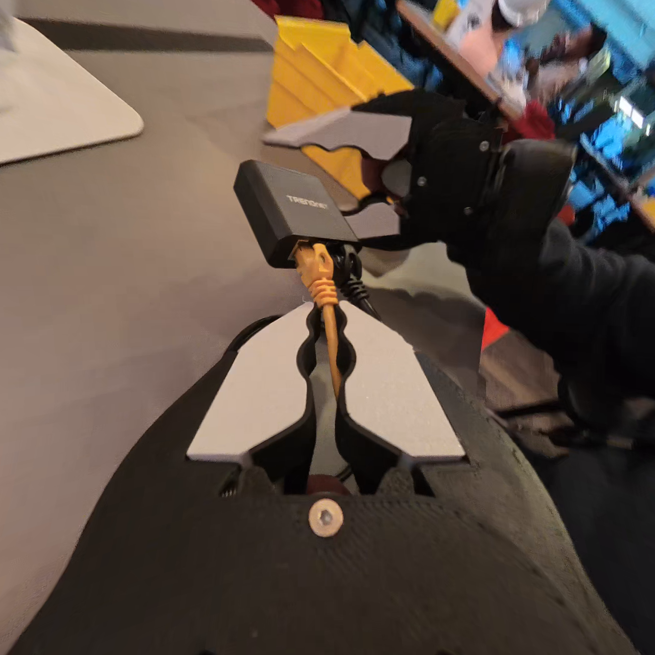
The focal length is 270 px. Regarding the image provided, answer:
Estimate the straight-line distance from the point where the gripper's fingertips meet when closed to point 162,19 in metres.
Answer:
0.550

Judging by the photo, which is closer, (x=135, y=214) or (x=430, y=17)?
(x=135, y=214)

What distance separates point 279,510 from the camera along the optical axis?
0.050 meters

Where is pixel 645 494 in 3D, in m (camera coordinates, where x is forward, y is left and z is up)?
(0.198, -0.229, -0.120)

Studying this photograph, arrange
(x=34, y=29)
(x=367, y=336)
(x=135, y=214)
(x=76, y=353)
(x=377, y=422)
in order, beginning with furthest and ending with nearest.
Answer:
(x=34, y=29) > (x=135, y=214) > (x=76, y=353) > (x=367, y=336) > (x=377, y=422)

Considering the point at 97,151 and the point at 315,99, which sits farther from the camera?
the point at 315,99

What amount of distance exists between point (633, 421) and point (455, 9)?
7.423 ft

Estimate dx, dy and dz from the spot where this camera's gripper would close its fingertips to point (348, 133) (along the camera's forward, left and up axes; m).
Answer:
(0.042, -0.014, 0.120)

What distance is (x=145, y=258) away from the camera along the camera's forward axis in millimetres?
217

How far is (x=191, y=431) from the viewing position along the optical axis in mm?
68

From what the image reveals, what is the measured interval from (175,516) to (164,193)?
285 mm

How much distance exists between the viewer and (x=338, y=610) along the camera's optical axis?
0.039 m

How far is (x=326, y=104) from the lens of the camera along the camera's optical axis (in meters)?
0.340

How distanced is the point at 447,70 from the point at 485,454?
6.125ft

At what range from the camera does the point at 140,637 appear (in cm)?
3.7

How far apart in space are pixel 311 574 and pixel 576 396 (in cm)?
39.0

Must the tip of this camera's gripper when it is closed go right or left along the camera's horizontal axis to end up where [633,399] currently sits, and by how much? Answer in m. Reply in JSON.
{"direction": "right", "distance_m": 0.347}

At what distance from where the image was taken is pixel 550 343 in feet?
1.086

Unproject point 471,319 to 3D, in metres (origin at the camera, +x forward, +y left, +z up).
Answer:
(0.397, -0.208, 0.012)

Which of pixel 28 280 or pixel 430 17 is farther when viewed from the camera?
pixel 430 17

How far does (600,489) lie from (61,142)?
1.698ft

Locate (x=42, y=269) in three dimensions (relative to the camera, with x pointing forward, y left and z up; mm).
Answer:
(182, 188, 38)

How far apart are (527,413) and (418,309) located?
55.3cm

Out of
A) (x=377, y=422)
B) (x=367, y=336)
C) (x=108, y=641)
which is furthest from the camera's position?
(x=367, y=336)

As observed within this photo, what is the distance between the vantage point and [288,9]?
96.59 inches

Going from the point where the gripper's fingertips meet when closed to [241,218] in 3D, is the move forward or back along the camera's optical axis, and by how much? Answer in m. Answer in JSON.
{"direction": "forward", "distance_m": 0.142}

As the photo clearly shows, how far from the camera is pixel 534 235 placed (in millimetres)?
180
